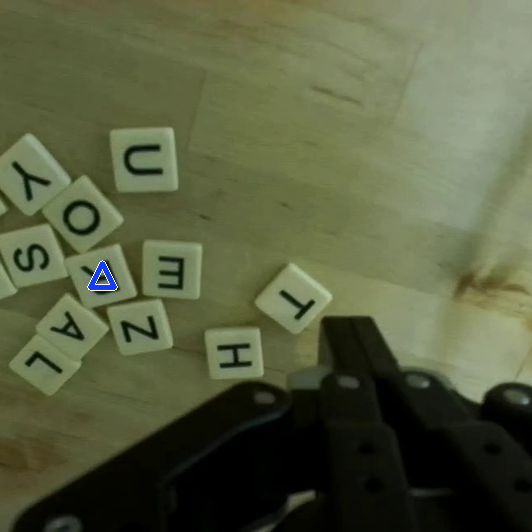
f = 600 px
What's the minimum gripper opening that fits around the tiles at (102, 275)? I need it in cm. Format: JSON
{"value_cm": 1.9}
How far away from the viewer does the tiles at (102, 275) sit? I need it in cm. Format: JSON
{"value_cm": 19.3}
